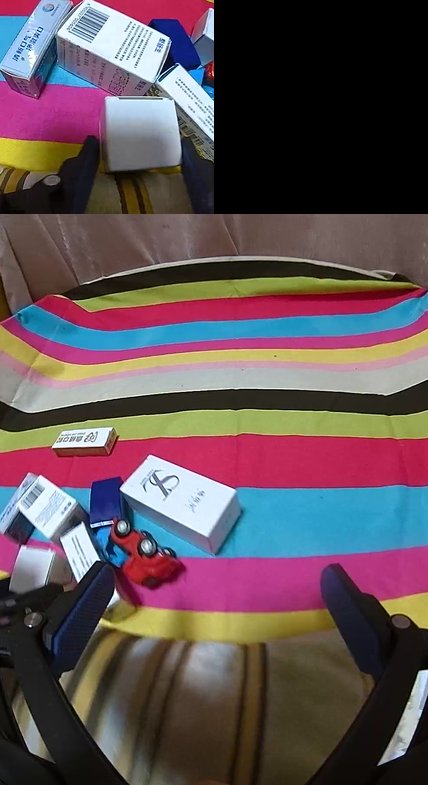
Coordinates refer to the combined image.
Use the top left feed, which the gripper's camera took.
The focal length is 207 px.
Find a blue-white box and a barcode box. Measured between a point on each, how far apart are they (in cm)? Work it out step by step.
Blue-white box: at (31, 46), depth ≈ 11.4 cm
Barcode box: at (107, 45), depth ≈ 12.1 cm
Gap across the image ≈ 4.7 cm
Depth gap = 12.1 - 11.4 = 0.7 cm
Total distance = √(gap across the image² + depth gap²) = √(4.7² + 0.7²) = 4.8 cm
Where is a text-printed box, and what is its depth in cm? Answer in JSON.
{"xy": [200, 112], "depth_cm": 12.9}
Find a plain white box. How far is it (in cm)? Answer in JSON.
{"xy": [140, 133], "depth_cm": 10.3}
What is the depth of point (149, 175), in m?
0.112
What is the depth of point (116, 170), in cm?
9.4
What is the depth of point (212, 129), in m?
0.126
